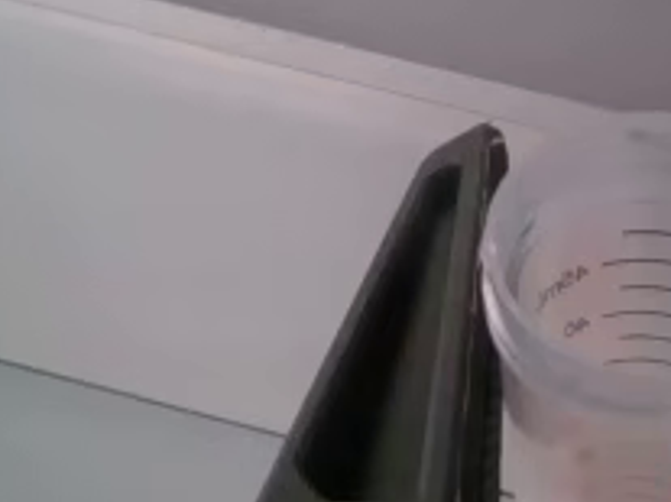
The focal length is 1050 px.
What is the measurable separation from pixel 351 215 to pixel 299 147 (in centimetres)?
7.6

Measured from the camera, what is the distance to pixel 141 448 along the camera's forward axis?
3.896 feet

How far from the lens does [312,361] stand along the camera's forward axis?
3.485 feet

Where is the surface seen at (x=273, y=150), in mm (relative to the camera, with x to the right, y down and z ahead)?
(-48, -86, 911)

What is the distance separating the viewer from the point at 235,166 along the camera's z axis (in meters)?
0.94

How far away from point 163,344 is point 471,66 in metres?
0.43

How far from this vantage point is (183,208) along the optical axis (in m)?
0.99

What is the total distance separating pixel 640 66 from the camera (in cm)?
101.7

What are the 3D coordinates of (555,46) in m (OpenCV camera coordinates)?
(0.225, -0.207, 1.038)

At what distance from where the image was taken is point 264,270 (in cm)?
100.4

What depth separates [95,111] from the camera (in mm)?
955

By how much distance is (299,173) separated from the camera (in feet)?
3.01

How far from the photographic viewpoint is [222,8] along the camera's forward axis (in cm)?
114.5

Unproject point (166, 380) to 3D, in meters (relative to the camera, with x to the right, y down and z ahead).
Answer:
(-0.170, 0.136, 1.163)
